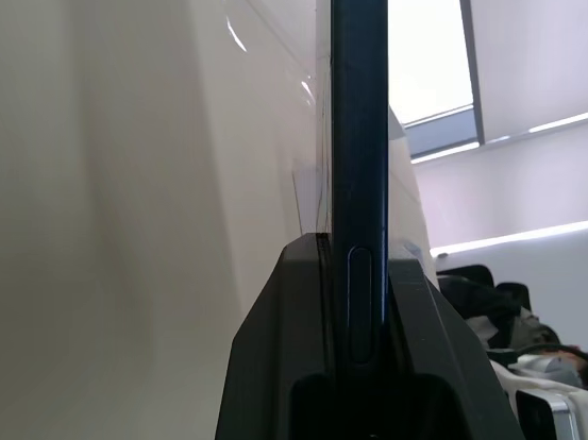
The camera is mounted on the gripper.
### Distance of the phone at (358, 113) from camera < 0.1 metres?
yes

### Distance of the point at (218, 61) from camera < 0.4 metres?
yes

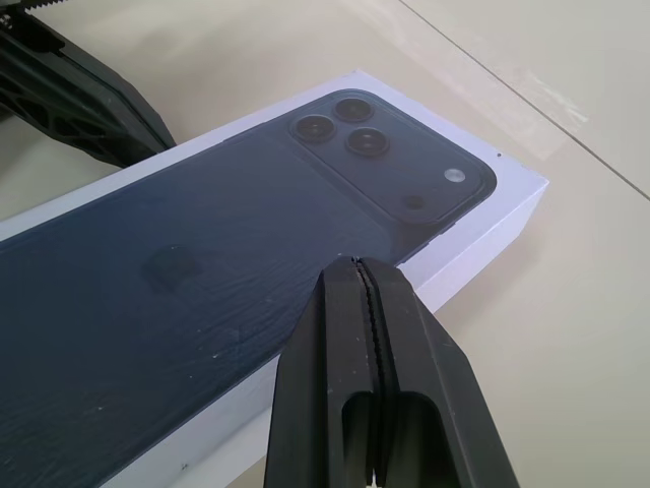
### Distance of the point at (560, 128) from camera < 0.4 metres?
yes

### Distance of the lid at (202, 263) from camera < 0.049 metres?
no

